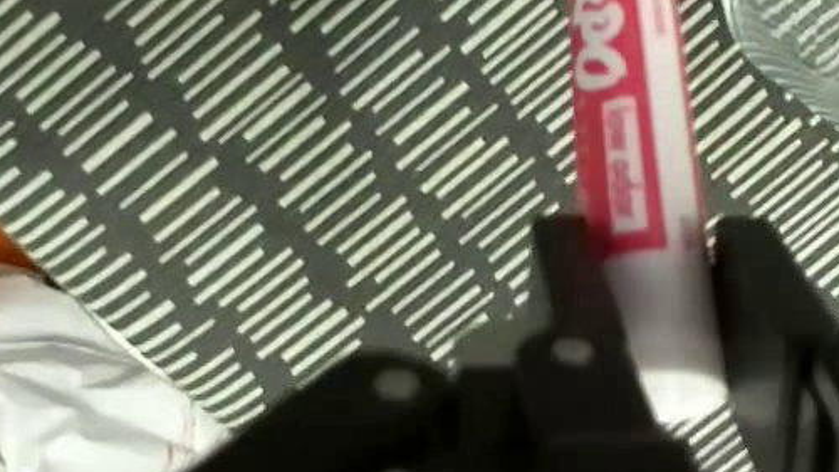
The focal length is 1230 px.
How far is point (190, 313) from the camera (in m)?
0.36
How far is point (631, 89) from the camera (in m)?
0.18
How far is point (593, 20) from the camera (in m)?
0.19
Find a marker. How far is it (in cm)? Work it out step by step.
Pixel: (636, 157)
Edge pixels: (573, 94), (684, 81)
Size in pixels = √((684 − 573)² + (94 − 81)²) = 112 px
Actual size ≈ 1.7 cm
Depth = focal length × actual size / size in pixels = 1230 × 1.7 / 112 = 18.7 cm
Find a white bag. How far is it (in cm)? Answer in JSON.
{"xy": [17, 422], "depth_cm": 80.4}
